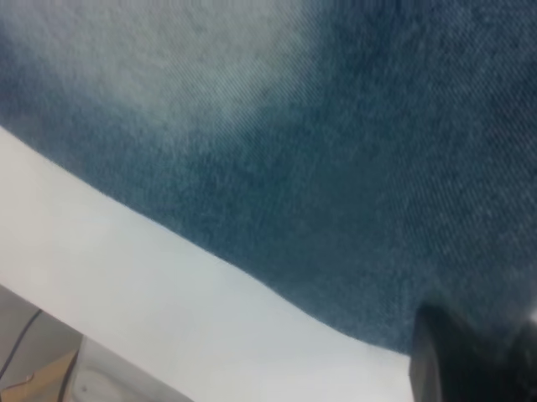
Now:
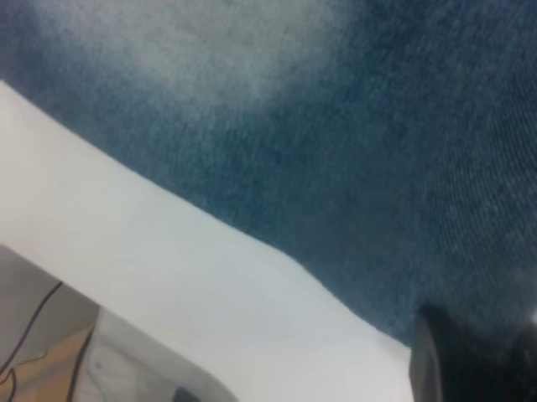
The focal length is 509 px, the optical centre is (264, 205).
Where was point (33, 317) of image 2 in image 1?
[17, 342]
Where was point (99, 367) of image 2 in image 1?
[85, 391]
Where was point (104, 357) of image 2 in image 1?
[90, 381]
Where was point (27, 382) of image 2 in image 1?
out of view
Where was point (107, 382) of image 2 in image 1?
out of view
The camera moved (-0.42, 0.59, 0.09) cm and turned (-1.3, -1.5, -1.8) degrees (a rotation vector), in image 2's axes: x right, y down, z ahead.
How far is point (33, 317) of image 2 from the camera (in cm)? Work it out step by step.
Same point in image 1: (17, 342)
Lens distortion: small
With the camera's turn undone = (17, 342) rotated by (1.3, 1.5, 1.8) degrees = (31, 321)
Disparity in y = 321 - 317 = 4 px, too small to triangulate
Estimated depth ≈ 81.5 cm
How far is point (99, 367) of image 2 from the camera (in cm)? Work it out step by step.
Same point in image 1: (85, 391)
Lens distortion: small
With the camera's turn undone = (85, 391) rotated by (1.3, 1.5, 1.8) degrees = (96, 371)
Disparity in y = 371 - 367 = 4 px, too small to triangulate
Estimated depth ≈ 62.8 cm
